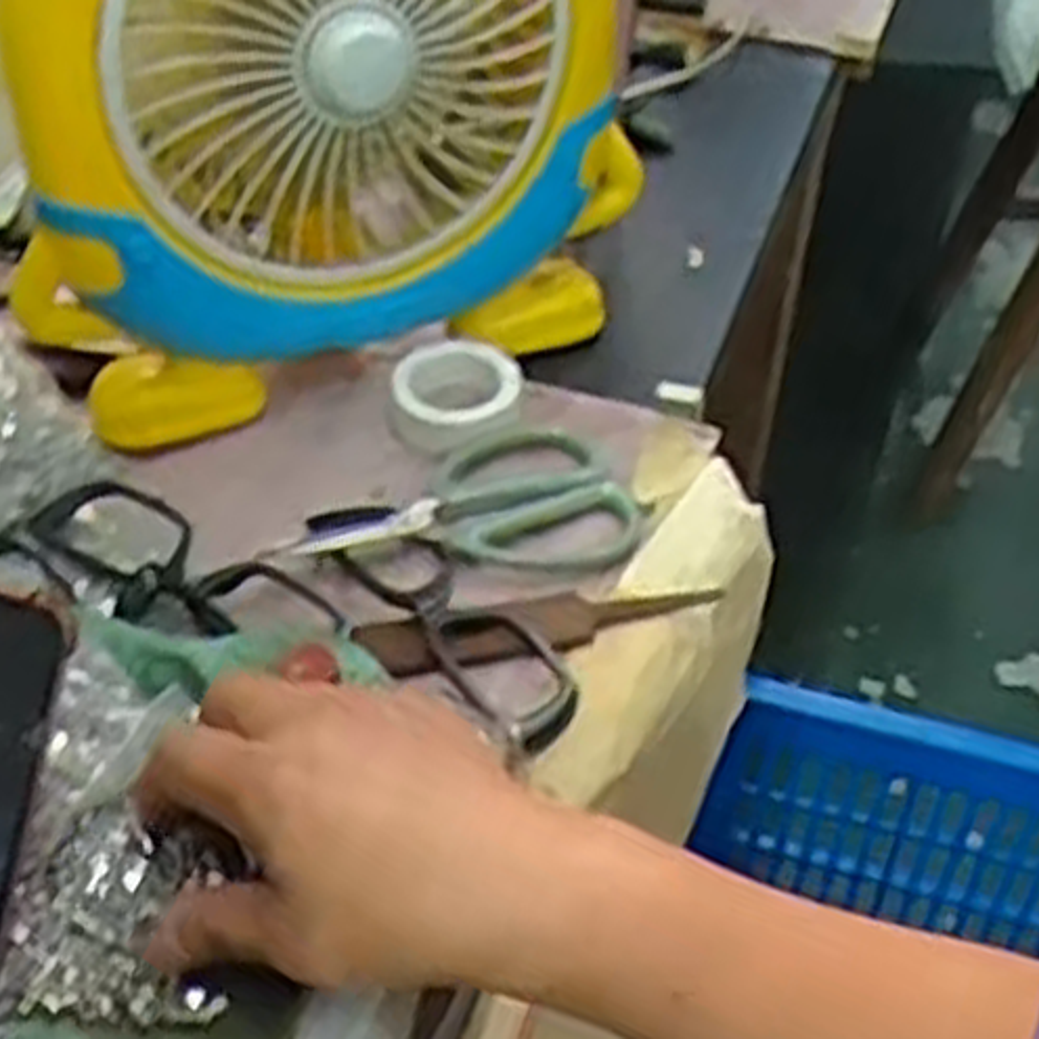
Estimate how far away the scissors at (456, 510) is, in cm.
62.9
